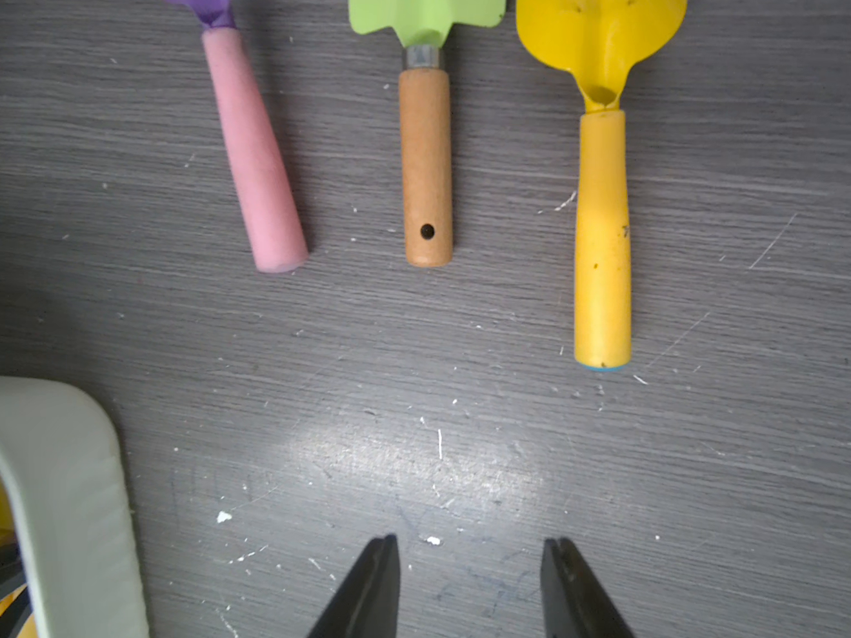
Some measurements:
**If a gripper meant to grasp the rightmost of the loose yellow shovel near (601, 223) or the purple shovel near (246, 122) in the image slipped onto the other one, which did it end up grasping?**
the purple shovel

**A hand sweeping in sideways from the right side of the frame would come level with which one first, the purple shovel near (246, 122) or the green shovel near (425, 122)?**
the green shovel

**If you stuck a marker halfway between the loose yellow shovel near (601, 223) and the green shovel near (425, 122), which side of the marker would the loose yellow shovel near (601, 223) be on, right or left?**
right

